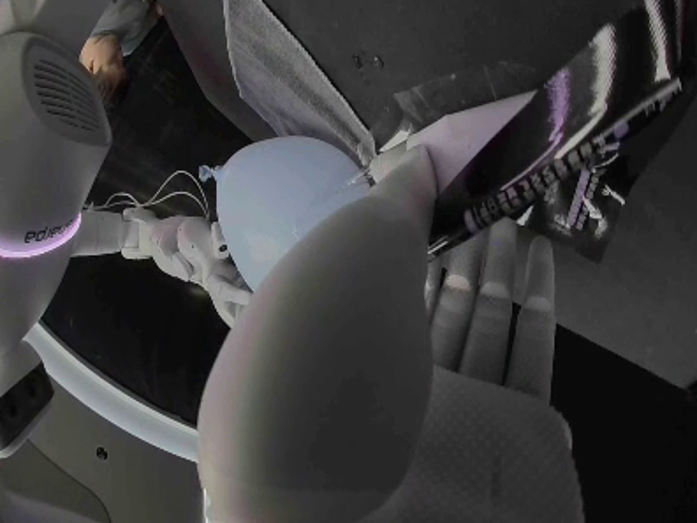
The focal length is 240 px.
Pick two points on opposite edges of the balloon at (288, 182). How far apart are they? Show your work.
Real size: about 13.4 cm
Opposite edges: (225, 236), (331, 146)
Apparent size = sqrt((331 - 225)^2 + (236 - 146)^2) = 139 px
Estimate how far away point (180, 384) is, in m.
1.167
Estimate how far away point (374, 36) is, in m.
0.117
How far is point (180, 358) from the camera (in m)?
1.144
